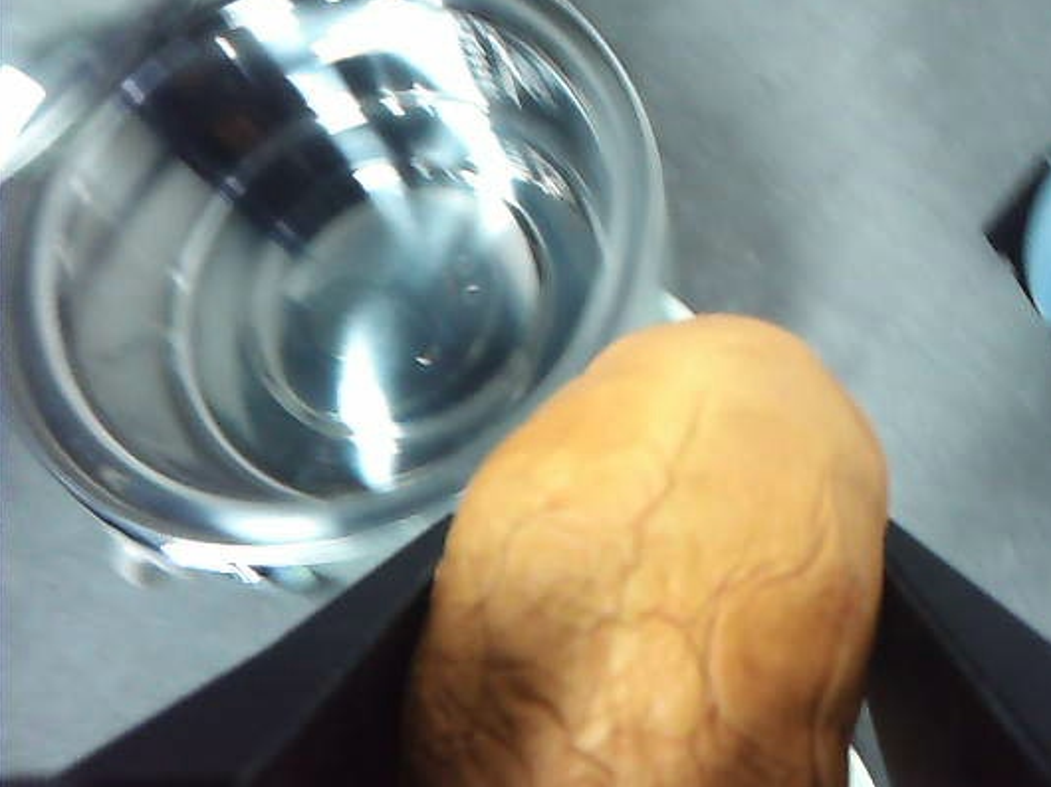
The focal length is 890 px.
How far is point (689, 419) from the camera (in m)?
0.094
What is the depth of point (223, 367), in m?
0.391
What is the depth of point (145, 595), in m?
0.406
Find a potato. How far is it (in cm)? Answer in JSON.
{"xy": [665, 575], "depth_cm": 8.5}
